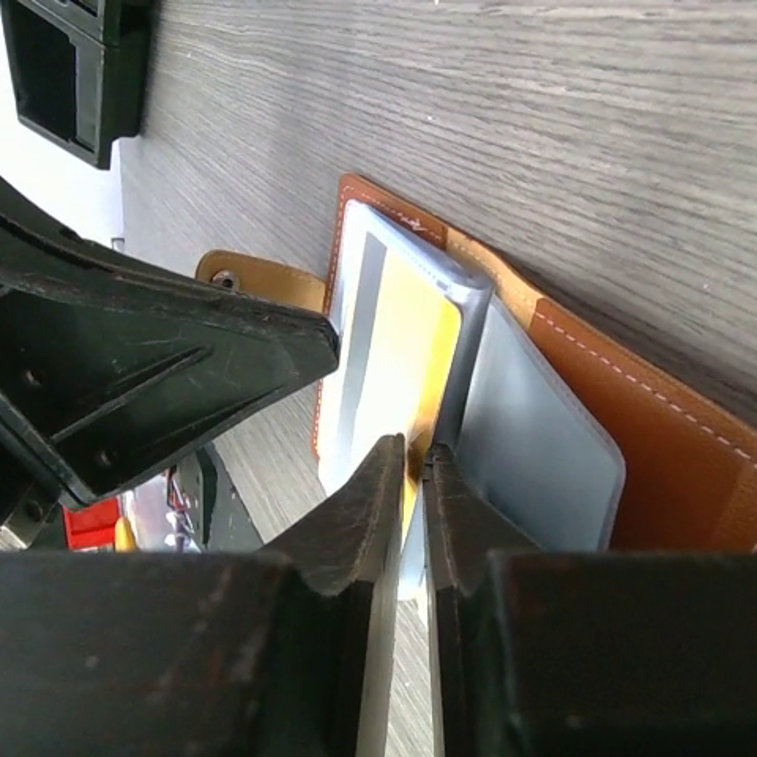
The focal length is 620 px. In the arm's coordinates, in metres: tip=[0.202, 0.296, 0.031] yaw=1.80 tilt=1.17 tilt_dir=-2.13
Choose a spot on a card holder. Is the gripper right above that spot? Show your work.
Card holder: pixel (712, 488)
Where the gripper would land: (417, 451)
Offset right in the picture: about 0.070 m
Offset up in the picture: about 0.009 m (as if seen from straight overhead; perspective puts the point's pixel below the landing spot)
Picture right, in the arm's axes = (cos(yaw), sin(yaw)) = (cos(1.80), sin(1.80)) = (-0.227, 0.974)
Picture up, in the arm's axes = (-sin(yaw), cos(yaw)) = (-0.974, -0.227)
Move = offset right * picture right + offset up * picture up = 0.070 * (-0.227, 0.974) + 0.009 * (-0.974, -0.227) = (-0.025, 0.066) m
Goal = tip + move = (0.202, 0.296) + (-0.025, 0.066) = (0.177, 0.362) m
Length of the move = sqrt((-0.025)^2 + 0.066^2) = 0.071 m
Lined up (within 0.02 m)? 0.071 >= 0.02, so no
